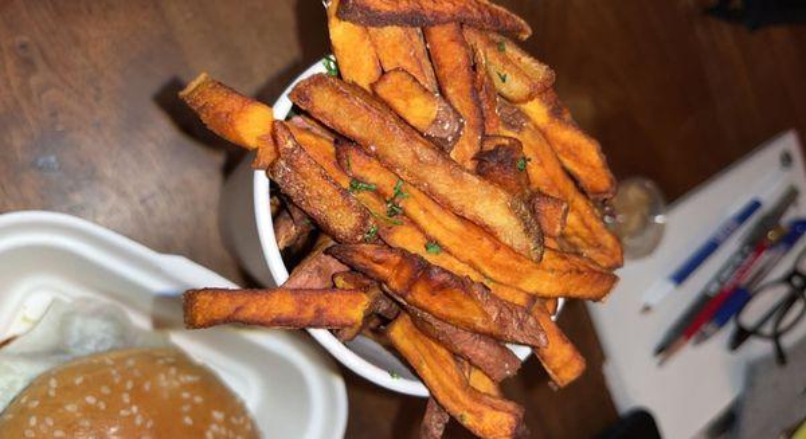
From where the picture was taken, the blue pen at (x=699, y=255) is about 106 centimetres away.
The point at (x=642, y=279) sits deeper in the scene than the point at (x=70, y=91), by 25 centimetres.
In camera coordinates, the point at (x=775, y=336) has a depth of 115 centimetres.
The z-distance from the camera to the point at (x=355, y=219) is 61 centimetres.
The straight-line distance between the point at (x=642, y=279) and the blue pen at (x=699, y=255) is 7 centimetres.
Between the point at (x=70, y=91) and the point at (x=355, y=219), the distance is 25 centimetres.
